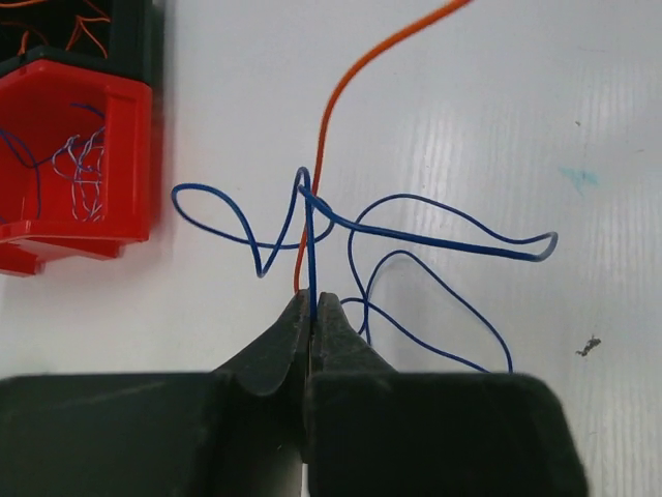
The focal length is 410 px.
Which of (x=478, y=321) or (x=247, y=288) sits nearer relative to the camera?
(x=478, y=321)

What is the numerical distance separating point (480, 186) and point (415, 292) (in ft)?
0.226

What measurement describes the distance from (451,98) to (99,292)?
0.946 feet

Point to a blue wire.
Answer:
[434, 240]

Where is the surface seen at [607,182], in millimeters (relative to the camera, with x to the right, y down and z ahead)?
(138, -36, 202)

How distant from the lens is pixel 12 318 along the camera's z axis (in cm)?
34.1

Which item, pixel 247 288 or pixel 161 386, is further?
pixel 247 288

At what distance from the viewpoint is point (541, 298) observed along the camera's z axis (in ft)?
0.664

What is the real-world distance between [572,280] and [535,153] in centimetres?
7.0

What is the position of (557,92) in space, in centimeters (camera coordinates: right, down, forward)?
(12.2, -8.8, 21.9)

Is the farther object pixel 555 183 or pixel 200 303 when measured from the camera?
pixel 200 303

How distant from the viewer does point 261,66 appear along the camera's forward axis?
11.68 inches

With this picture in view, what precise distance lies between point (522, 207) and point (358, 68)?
5.49 inches

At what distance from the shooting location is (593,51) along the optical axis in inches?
8.51

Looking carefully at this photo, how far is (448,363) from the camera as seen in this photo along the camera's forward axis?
0.212 metres

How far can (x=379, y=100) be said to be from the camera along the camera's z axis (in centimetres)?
25.7

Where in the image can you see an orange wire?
(337,91)

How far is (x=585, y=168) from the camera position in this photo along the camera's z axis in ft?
0.678

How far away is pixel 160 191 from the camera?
308 millimetres
